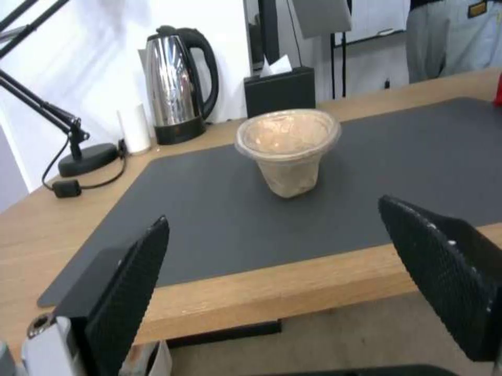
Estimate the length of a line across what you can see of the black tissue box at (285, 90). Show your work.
Physical size ≈ 19.7 cm
Endpoints: (245, 96), (314, 86)
Size in pixels = √((314 − 245)² + (96 − 86)²) = 70 px
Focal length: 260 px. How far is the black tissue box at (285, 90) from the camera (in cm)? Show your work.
Distance from the camera = focal length × physical size / size in pixels = 260 × 19.7 / 70 = 73.2 cm
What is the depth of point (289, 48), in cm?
293.6
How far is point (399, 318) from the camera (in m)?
1.24
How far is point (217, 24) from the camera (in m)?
0.77
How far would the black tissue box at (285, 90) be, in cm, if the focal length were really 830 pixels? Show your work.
Distance from the camera = focal length × physical size / size in pixels = 830 × 19.7 / 70 = 233.6 cm
